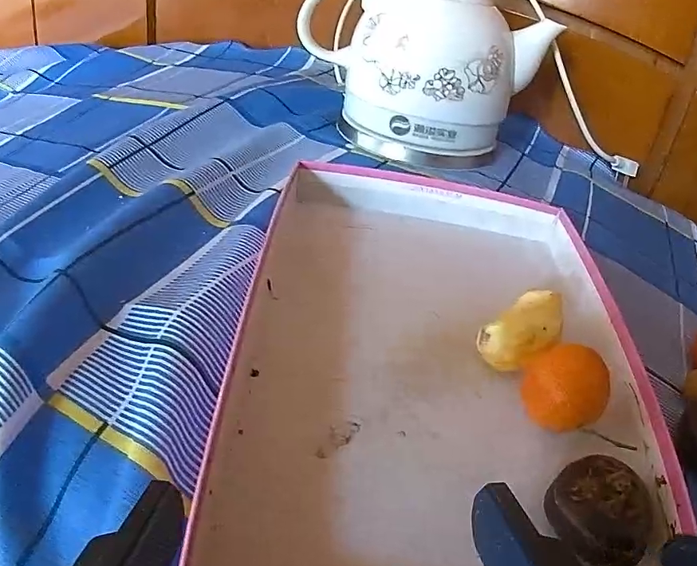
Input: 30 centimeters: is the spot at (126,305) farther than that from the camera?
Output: no
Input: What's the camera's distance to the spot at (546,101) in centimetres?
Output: 51.3
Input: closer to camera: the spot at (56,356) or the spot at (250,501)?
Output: spot at (250,501)
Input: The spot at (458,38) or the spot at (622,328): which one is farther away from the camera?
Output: spot at (458,38)
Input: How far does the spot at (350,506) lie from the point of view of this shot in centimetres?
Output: 16.3
